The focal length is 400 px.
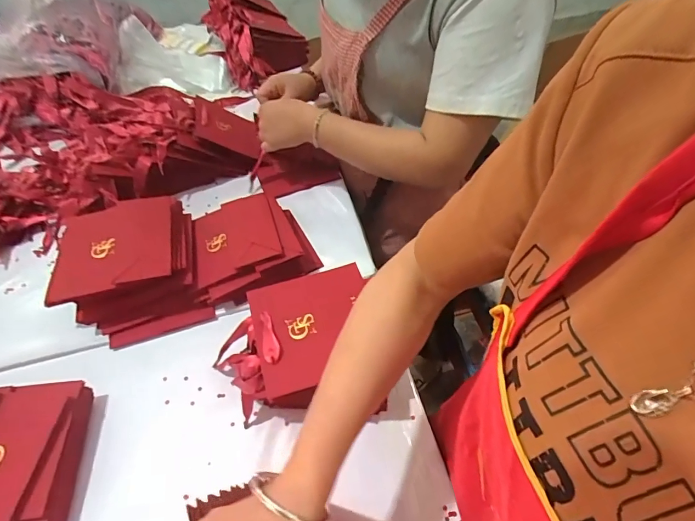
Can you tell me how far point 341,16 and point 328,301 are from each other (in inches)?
16.44

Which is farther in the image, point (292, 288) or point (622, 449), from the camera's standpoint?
point (292, 288)

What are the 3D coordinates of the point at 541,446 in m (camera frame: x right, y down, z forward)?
(0.090, 0.086, 0.180)

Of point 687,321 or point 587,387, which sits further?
point 587,387

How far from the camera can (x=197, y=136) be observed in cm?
69.7

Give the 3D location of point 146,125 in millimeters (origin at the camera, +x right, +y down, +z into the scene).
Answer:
(-351, -236, 724)

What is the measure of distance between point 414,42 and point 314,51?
59.8 cm

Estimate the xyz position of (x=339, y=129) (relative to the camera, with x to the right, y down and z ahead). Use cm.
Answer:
(-1.1, -19.3, 59.0)

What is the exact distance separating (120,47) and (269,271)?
0.780 m

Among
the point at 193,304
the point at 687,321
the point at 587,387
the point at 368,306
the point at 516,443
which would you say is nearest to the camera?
the point at 687,321

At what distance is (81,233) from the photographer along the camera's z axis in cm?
57.5

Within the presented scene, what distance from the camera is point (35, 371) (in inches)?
21.54

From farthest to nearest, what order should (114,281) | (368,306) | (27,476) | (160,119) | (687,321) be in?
(160,119) > (114,281) > (27,476) > (368,306) > (687,321)

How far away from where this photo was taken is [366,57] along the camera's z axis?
0.548 meters

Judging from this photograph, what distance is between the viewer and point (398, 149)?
0.576 metres

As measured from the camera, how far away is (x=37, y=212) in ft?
2.338

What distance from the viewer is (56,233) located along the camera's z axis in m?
0.705

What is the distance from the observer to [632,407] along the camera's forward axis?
156 mm

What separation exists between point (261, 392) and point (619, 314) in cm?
36.5

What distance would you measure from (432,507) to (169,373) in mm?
357

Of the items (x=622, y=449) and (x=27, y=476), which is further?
(x=27, y=476)

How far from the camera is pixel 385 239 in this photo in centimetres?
77.9

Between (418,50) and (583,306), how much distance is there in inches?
18.95
